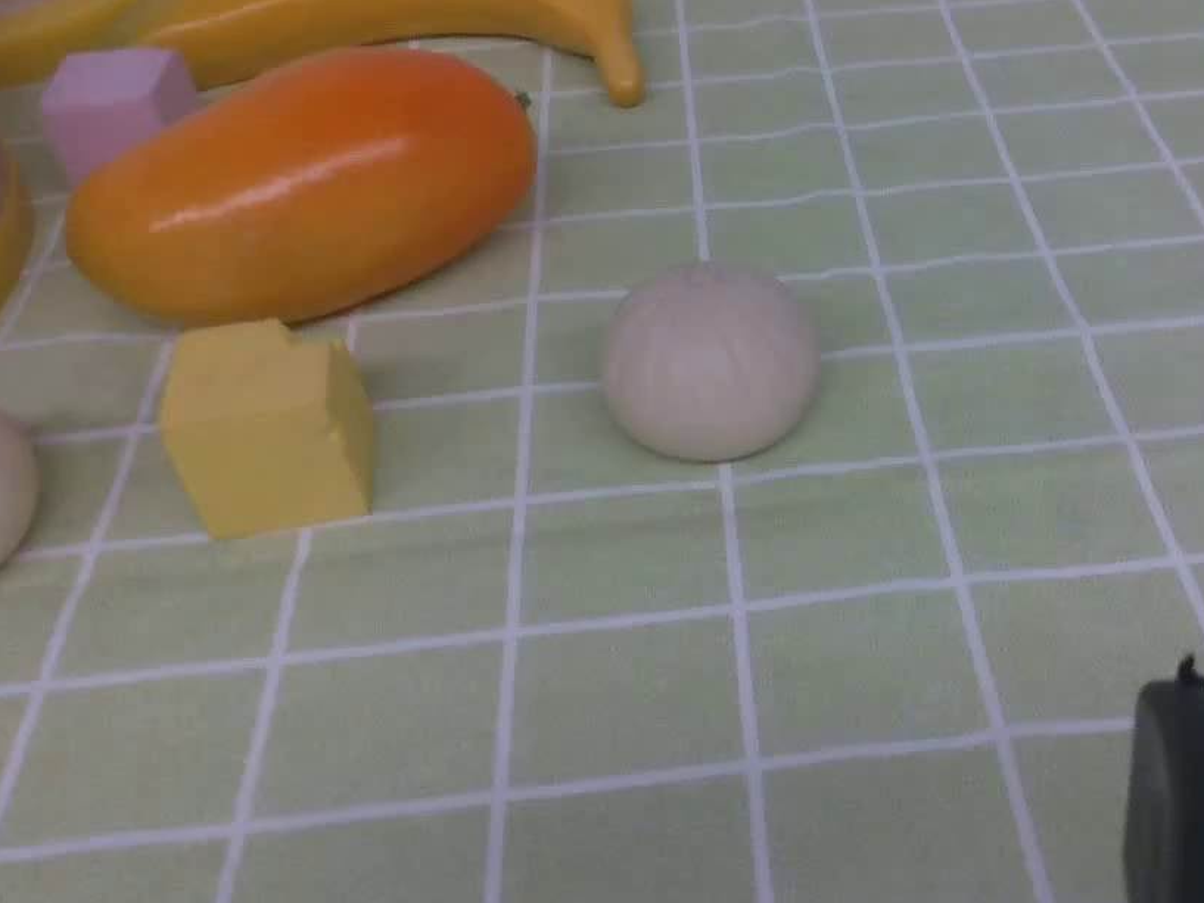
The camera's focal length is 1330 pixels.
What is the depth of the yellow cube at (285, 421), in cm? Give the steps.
Physical size ≈ 4.6 cm
Opposite edges: (164, 442), (370, 407)
Size in pixels = √((370 − 164)² + (442 − 407)²) = 209 px
Depth = focal length × physical size ÷ size in pixels = 1330 × 4.6 ÷ 209 = 29.3 cm
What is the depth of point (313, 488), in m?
0.306
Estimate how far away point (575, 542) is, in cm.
30.6
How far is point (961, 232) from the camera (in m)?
0.388
